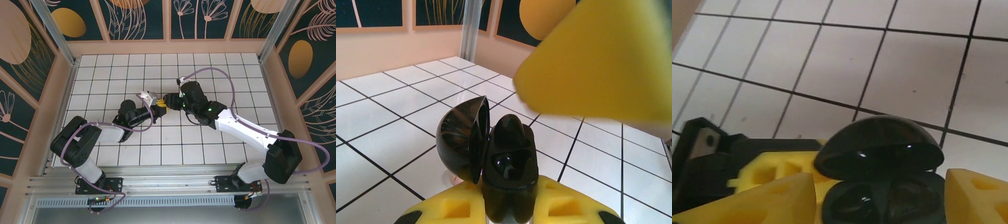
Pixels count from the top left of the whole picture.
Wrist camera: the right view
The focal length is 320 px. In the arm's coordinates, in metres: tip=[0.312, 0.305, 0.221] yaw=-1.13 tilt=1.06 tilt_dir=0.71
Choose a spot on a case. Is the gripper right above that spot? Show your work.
Case: pixel (884, 205)
Where the gripper would land: (900, 197)
Error right in the image ≈ -0.006 m
Error up in the image ≈ -0.001 m
Image right, in the arm's axes = (cos(yaw), sin(yaw)) = (cos(-1.13), sin(-1.13)) = (0.427, -0.904)
Image up, in the arm's axes = (-sin(yaw), cos(yaw)) = (0.904, 0.427)
Move = error right × image right + error up × image up = -0.006 × (0.427, -0.904) + (-0.001) × (0.904, 0.427) = (-0.003, 0.005) m
Goal = tip + move = (0.312, 0.305) + (-0.003, 0.005) = (0.309, 0.310) m
Length of the move = √((-0.003)² + 0.005²) = 0.006 m
Lined up (within 0.02 m)? 0.006 < 0.02, so yes
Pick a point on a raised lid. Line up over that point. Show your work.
Raised lid: pixel (880, 152)
Where the gripper would land: (900, 197)
Error right in the image ≈ -0.004 m
Error up in the image ≈ 0.014 m
Image right, in the arm's axes = (cos(yaw), sin(yaw)) = (cos(-1.13), sin(-1.13)) = (0.427, -0.904)
Image up, in the arm's axes = (-sin(yaw), cos(yaw)) = (0.904, 0.427)
Move = error right × image right + error up × image up = -0.004 × (0.427, -0.904) + 0.014 × (0.904, 0.427) = (0.011, 0.010) m
Goal = tip + move = (0.312, 0.305) + (0.011, 0.010) = (0.323, 0.315) m
Length of the move = √(0.011² + 0.010²) = 0.015 m
Lined up before the move (within 0.02 m)? 0.015 < 0.02, so yes
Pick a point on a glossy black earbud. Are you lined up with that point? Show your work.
Glossy black earbud: pixel (858, 201)
Where the gripper would land: (900, 197)
Error right in the image ≈ -0.017 m
Error up in the image ≈ 0.000 m
Image right, in the arm's axes = (cos(yaw), sin(yaw)) = (cos(-1.13), sin(-1.13)) = (0.427, -0.904)
Image up, in the arm's axes = (-sin(yaw), cos(yaw)) = (0.904, 0.427)
Move = error right × image right + error up × image up = -0.017 × (0.427, -0.904) + 0.000 × (0.904, 0.427) = (-0.007, 0.015) m
Goal = tip + move = (0.312, 0.305) + (-0.007, 0.015) = (0.305, 0.320) m
Length of the move = √((-0.007)² + 0.015²) = 0.017 m
Lined up (within 0.02 m)? 0.017 < 0.02, so yes
